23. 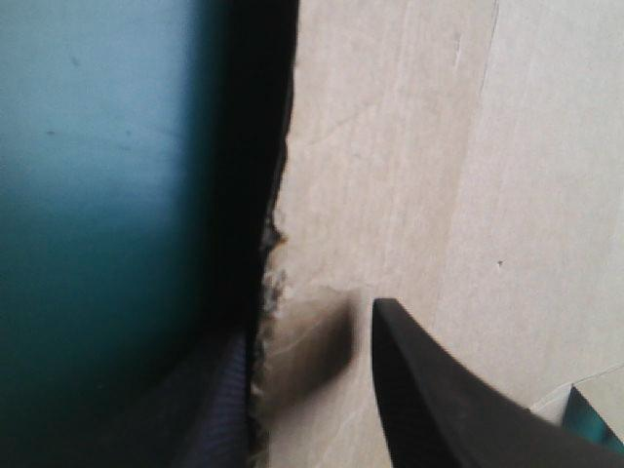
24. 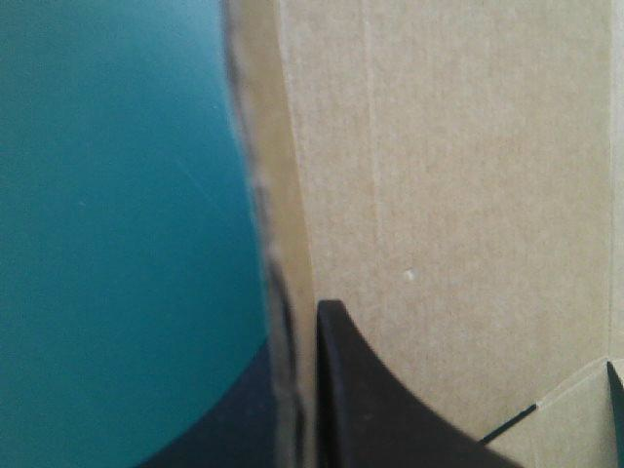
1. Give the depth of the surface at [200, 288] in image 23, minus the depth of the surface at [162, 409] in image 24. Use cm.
-18.0 cm
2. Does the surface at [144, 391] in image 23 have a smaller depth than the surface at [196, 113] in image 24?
Yes
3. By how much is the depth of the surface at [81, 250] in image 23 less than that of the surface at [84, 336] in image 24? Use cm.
19.8 cm
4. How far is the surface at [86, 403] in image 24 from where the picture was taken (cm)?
30.0 cm
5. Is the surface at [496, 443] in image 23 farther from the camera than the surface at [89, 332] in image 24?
No
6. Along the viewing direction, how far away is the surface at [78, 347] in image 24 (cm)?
29.7 cm
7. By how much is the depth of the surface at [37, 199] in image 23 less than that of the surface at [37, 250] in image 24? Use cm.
20.5 cm
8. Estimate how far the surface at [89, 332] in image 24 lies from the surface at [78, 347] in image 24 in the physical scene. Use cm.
1.2 cm
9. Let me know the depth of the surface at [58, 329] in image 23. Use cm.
9.9 cm
